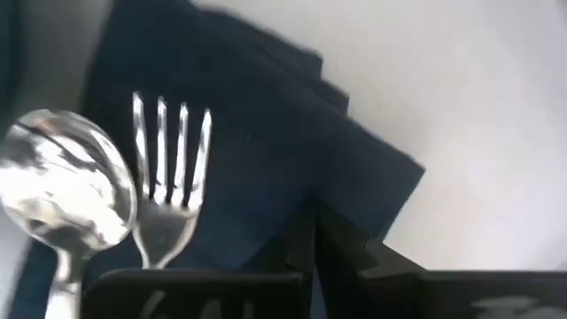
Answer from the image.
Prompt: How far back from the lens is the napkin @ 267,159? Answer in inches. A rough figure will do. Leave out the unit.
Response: 4

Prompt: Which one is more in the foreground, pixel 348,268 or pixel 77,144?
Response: pixel 348,268

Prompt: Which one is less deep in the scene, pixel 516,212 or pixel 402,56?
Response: pixel 402,56

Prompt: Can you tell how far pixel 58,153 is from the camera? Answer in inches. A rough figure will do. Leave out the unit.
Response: 4

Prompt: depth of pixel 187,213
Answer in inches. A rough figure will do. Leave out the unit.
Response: 4

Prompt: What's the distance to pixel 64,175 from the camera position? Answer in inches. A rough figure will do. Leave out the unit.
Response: 4

